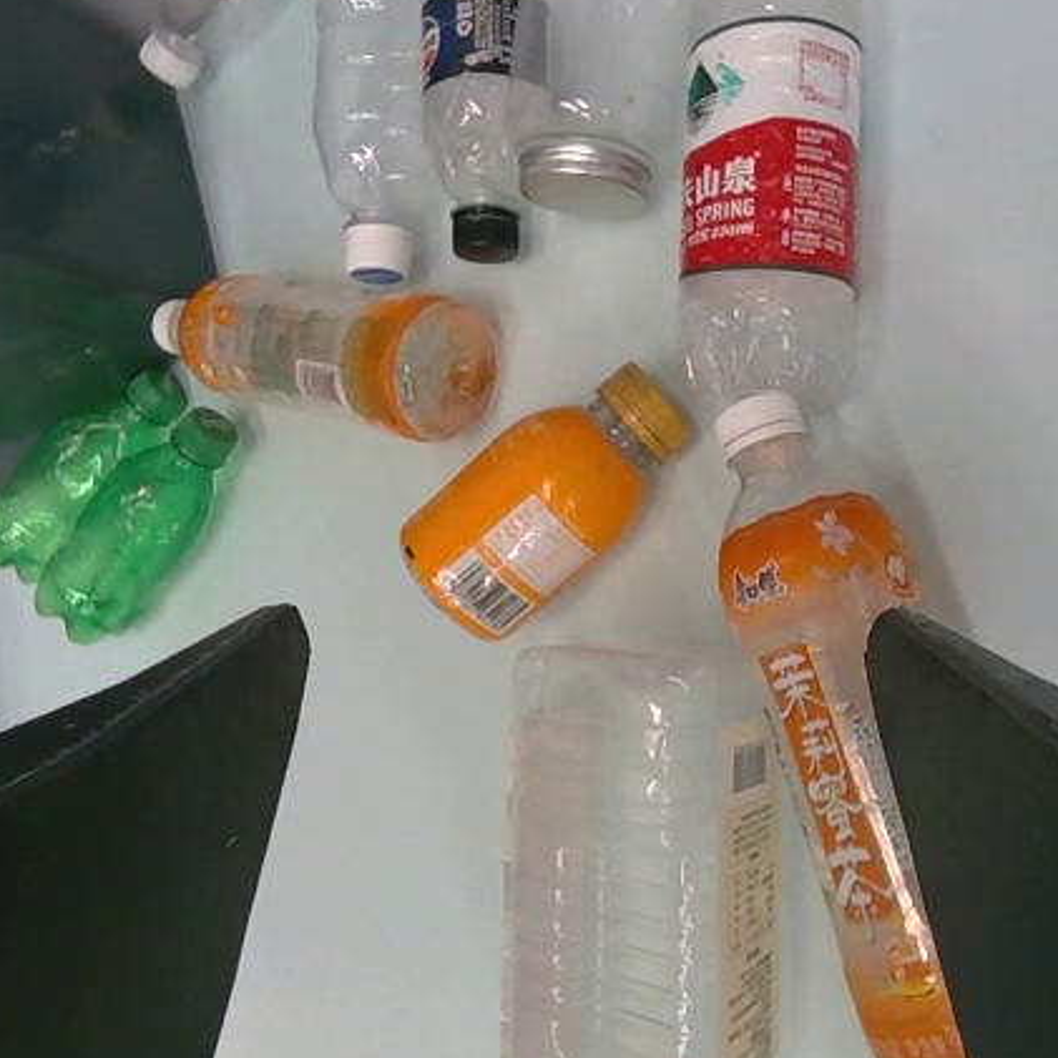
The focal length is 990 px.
1. A robot computes the horizontal offset from the orange bottle seen at (812, 554) to the orange-labelled bottle seen at (556, 491) in image pixels, with x increasing rightward. Is that offset positive or negative?
negative
2. Does hugging the right side of the frame give more or less clearance from the orange bottle seen at (812, 554) than hugging the left side?
less
3. To get the orange-labelled bottle seen at (556, 491) sharp after focusing on the green bottle seen at (23, 518), would the focus have to move closer in?
yes
4. Would the green bottle seen at (23, 518) lead if the green bottle seen at (23, 518) and the orange-labelled bottle seen at (556, 491) got reeled in toward the camera together?
no
